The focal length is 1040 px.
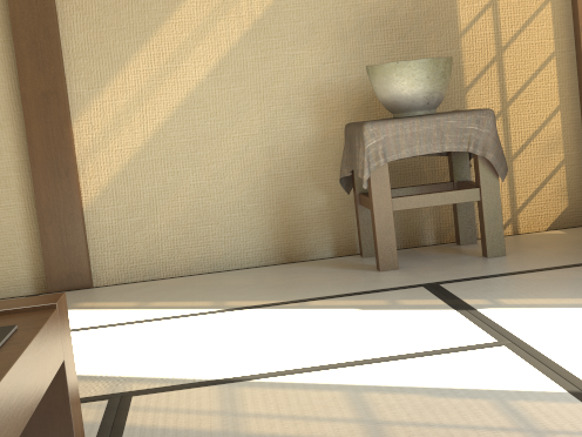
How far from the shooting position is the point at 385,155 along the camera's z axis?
4.06 meters

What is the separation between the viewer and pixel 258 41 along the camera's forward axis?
4646mm

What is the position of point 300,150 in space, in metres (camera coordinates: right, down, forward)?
(0.05, -0.31, 4.70)

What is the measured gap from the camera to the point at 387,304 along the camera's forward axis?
3.42 m

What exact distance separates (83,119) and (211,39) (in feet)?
2.18

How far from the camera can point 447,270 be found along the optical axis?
156 inches

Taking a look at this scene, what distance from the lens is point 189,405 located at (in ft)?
8.09

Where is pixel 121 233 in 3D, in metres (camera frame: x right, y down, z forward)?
(-0.76, 0.07, 4.67)

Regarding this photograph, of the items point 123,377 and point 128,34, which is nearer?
point 123,377

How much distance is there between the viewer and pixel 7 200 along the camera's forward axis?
462cm

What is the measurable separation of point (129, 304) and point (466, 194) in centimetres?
139

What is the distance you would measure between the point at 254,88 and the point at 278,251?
0.74 metres

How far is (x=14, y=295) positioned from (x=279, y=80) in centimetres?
152

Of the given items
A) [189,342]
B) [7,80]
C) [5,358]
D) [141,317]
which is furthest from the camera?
[7,80]

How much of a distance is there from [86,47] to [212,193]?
0.85 meters

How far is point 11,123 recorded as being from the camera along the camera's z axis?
4591mm

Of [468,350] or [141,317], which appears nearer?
[468,350]

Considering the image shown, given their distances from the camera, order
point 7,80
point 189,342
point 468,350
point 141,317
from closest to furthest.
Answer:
point 468,350 < point 189,342 < point 141,317 < point 7,80

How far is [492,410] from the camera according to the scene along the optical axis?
2.16m

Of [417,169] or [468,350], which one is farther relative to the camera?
[417,169]

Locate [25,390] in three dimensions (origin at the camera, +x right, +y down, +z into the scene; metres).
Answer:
(-0.40, 0.26, 1.58)

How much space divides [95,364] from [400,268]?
1.52 meters

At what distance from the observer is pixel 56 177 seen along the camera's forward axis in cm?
455
